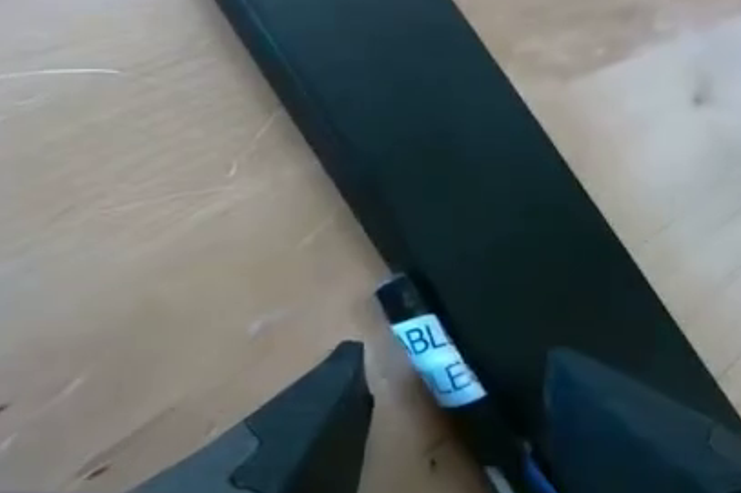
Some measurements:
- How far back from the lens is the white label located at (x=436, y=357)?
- 9.9 cm
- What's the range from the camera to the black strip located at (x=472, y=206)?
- 11.2 cm
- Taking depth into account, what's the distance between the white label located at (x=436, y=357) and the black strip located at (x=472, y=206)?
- 3.1 cm
